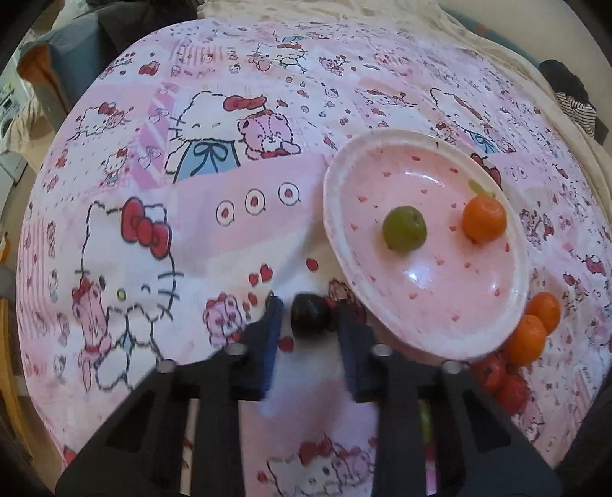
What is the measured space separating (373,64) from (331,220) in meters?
0.326

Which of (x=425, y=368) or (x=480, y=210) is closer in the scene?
(x=425, y=368)

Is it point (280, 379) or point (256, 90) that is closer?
point (280, 379)

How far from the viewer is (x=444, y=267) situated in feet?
0.532

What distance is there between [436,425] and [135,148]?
246mm

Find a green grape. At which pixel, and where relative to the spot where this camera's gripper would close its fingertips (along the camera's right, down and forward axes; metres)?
[404, 228], offset (0.064, -0.046, 0.015)

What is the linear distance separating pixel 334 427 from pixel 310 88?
1.004 ft

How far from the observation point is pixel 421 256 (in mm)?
164

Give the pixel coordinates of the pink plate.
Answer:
(420,328)

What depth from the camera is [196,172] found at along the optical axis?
15.3 centimetres

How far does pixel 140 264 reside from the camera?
0.124 metres

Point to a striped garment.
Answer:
[577, 107]

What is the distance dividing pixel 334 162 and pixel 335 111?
90 millimetres

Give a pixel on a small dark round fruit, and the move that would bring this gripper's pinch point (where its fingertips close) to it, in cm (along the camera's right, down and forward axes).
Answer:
[311,314], offset (0.2, -0.1, -1.9)

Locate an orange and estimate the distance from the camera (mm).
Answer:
[484,218], 153 mm

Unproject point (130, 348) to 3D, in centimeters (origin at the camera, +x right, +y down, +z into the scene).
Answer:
(-10.9, 6.4, 10.4)

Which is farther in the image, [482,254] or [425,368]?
[482,254]

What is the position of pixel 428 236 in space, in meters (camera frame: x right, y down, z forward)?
(0.097, -0.008, 0.172)

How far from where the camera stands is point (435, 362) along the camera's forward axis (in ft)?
0.406

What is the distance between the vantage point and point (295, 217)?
0.150 meters

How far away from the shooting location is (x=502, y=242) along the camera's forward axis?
167 mm

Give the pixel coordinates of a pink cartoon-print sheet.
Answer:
[191, 229]

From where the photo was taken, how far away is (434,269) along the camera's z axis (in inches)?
6.30
